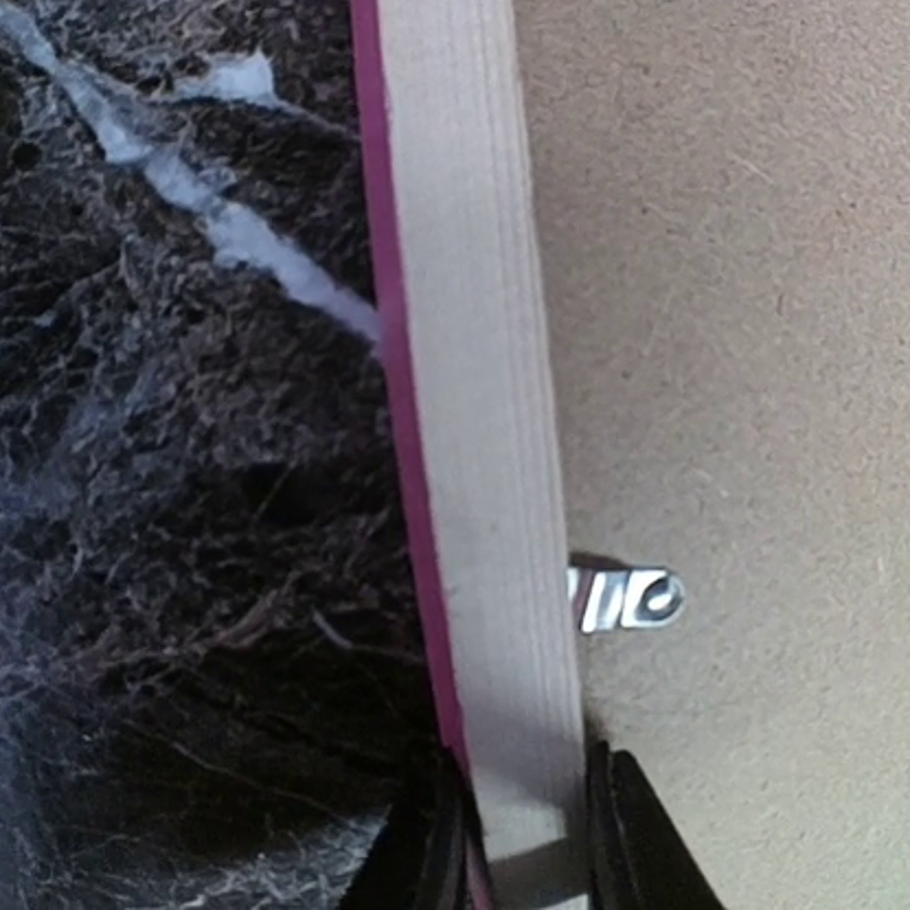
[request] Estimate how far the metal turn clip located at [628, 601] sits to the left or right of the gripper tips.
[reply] 1.3 cm right
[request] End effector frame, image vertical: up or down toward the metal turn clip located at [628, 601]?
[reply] up
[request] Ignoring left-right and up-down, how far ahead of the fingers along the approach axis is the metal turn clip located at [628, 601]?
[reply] 1.3 cm
